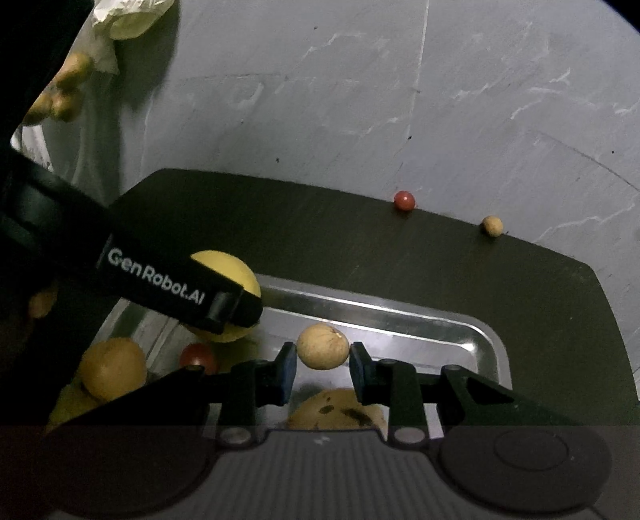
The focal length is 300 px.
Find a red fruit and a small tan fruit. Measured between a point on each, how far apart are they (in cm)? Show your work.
Red fruit: at (196, 353), depth ≈ 17.1 cm
Small tan fruit: at (323, 347), depth ≈ 13.6 cm
Difference across the image ≈ 8.1 cm
Depth difference = 17.1 - 13.6 = 3.5 cm
Total distance = sqrt(difference across the image^2 + depth difference^2) = sqrt(8.1^2 + 3.5^2) = 8.8 cm
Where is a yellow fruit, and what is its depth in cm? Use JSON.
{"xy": [112, 369], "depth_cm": 13.4}
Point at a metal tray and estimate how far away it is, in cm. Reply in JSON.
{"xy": [427, 338], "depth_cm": 21.2}
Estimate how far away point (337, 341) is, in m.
0.14
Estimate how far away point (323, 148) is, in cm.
33.4
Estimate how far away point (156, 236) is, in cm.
28.1
